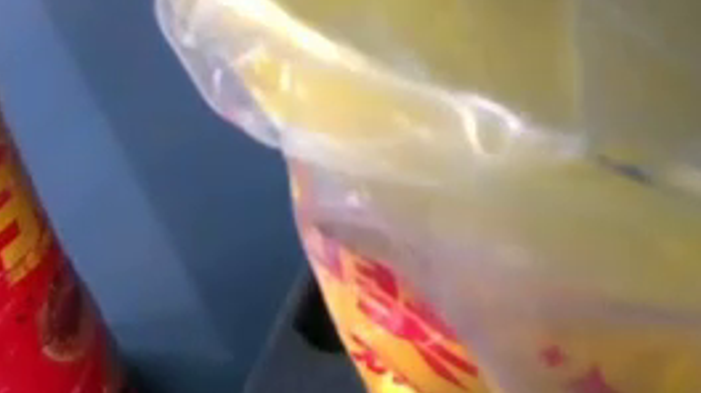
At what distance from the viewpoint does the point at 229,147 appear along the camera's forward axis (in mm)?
387

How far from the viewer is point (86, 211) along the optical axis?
14.38 inches

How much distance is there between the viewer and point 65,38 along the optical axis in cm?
43.8

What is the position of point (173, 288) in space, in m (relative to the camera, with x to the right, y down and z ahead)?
(-0.064, 0.033, 0.340)

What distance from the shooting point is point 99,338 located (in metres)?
0.26

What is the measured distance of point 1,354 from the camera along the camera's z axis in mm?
218

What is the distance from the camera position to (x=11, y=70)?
42.2 centimetres

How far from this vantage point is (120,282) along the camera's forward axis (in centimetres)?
34.2

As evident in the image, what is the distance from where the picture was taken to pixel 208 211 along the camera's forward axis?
14.31 inches

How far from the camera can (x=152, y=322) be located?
33.0 centimetres
